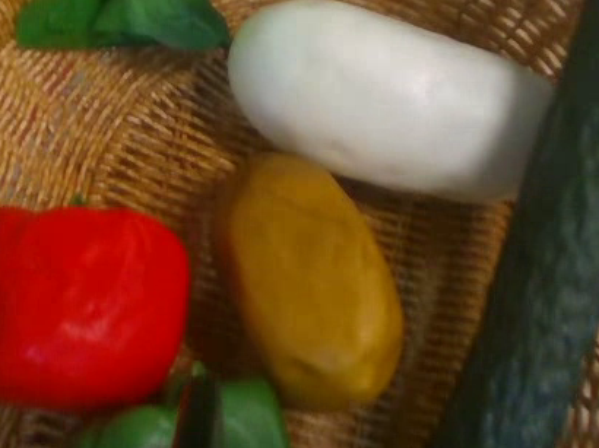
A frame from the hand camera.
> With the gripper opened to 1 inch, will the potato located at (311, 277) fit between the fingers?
no
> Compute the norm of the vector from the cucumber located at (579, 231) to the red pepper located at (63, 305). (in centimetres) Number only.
15.5
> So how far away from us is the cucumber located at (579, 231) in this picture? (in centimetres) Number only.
26.7
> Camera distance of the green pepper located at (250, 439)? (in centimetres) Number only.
26.7
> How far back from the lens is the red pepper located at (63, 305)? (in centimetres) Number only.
25.9
